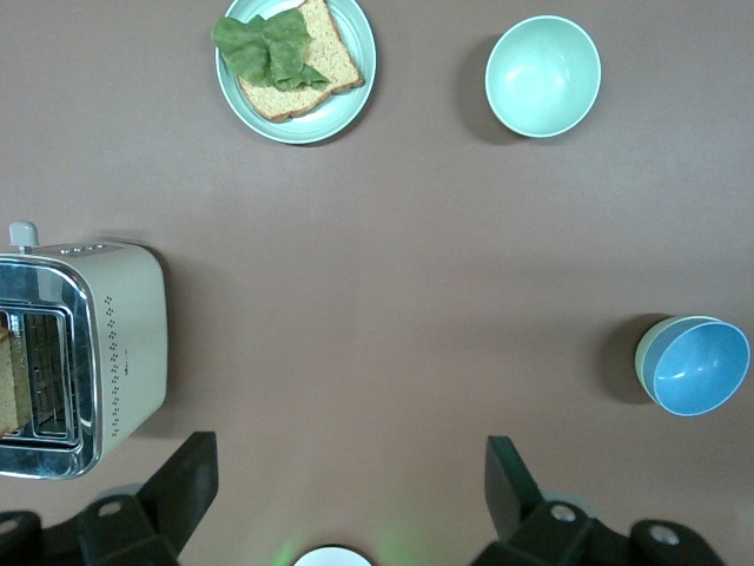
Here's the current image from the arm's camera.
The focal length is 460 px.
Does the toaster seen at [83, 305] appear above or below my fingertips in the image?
In the image, the toaster seen at [83, 305] is above the fingertips.
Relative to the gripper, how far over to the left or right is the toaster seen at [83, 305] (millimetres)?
Something like 299mm to the left.
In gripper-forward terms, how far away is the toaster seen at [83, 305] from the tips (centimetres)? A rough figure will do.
Around 31cm forward.
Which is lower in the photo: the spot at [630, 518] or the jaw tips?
The spot at [630, 518] is lower in the photo.
